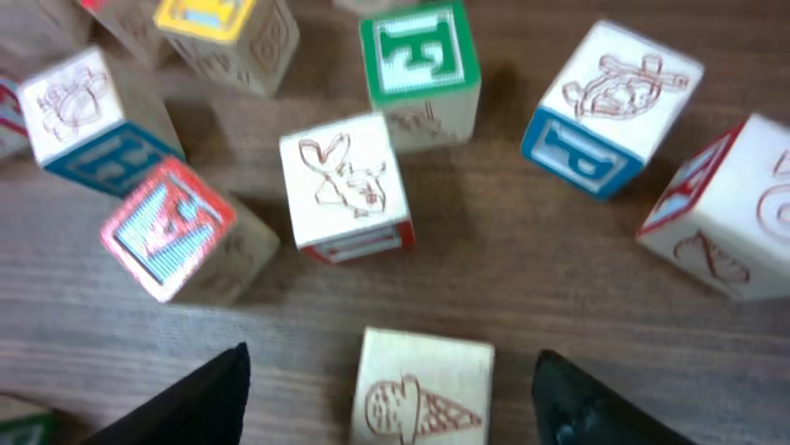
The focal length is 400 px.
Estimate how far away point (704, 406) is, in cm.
10.7
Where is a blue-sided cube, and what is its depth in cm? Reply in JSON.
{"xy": [606, 105], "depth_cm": 10.2}
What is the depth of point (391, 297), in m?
0.124
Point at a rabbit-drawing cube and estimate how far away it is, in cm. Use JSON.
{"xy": [346, 186], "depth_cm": 10.3}
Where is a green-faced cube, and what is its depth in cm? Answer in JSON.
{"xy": [414, 56], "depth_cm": 11.1}
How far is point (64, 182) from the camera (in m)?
0.148
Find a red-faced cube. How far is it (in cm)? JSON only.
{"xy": [167, 235], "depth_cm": 10.5}
